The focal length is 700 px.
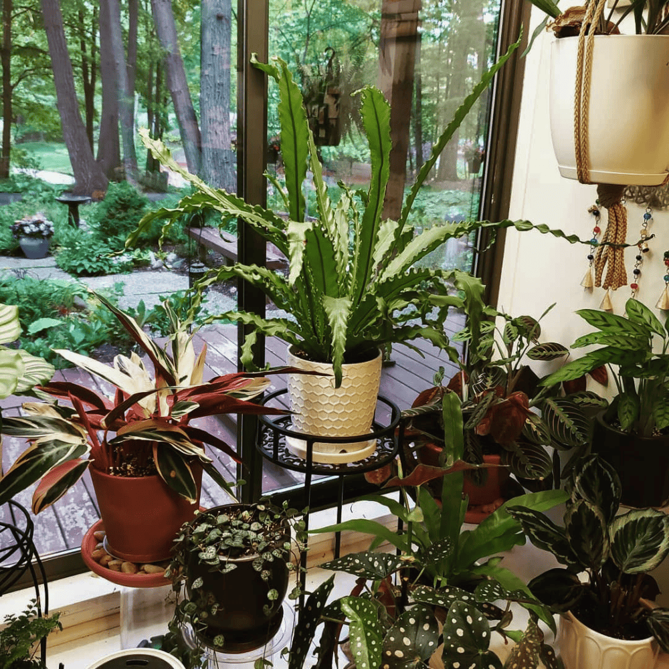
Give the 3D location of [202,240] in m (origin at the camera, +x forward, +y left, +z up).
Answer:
(1.74, 0.33, 0.23)

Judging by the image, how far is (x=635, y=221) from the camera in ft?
5.81

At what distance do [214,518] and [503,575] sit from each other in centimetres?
65

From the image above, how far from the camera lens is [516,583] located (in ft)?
4.99

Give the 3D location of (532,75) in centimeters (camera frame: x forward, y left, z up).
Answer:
(202, -57, 74)

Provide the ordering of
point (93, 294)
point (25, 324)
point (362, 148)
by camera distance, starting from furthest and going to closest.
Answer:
point (362, 148) > point (25, 324) > point (93, 294)

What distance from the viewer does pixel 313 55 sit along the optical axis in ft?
5.76

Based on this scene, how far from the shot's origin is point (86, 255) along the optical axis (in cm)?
159

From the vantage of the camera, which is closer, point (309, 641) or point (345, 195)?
point (309, 641)

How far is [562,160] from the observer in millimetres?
1497

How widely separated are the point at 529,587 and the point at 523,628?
263 millimetres

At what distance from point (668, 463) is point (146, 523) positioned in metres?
1.11

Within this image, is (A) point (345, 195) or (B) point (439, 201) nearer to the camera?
(A) point (345, 195)

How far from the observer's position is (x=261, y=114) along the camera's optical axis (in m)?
1.69

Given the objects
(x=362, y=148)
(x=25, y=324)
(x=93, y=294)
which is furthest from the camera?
(x=362, y=148)

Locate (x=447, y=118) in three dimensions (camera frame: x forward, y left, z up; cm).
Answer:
(204, -33, 63)

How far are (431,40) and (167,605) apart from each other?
1.58 metres

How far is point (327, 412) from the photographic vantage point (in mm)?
1442

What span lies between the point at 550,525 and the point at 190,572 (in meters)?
0.76

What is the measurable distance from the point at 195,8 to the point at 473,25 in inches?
33.3

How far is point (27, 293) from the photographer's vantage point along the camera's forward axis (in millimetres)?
1537

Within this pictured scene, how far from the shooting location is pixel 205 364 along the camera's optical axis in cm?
184

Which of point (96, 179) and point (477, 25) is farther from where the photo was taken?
point (477, 25)
